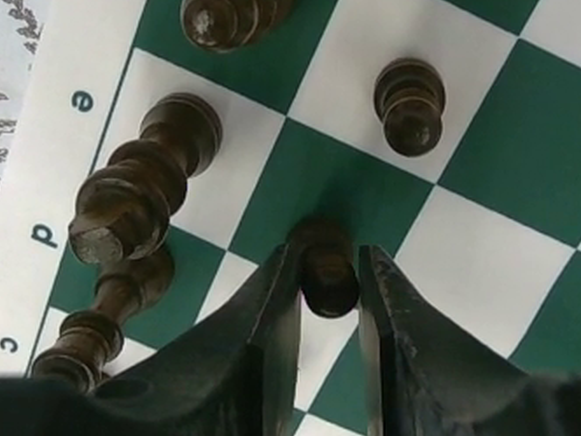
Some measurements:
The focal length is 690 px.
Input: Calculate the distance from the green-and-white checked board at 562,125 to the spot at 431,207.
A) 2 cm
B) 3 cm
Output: B
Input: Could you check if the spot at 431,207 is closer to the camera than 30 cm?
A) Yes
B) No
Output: A
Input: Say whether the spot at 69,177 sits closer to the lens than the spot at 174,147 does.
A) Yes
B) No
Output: B
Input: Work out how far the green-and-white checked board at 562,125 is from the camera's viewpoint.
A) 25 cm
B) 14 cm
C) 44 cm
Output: B
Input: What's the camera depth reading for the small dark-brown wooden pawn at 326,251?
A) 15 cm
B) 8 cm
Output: A
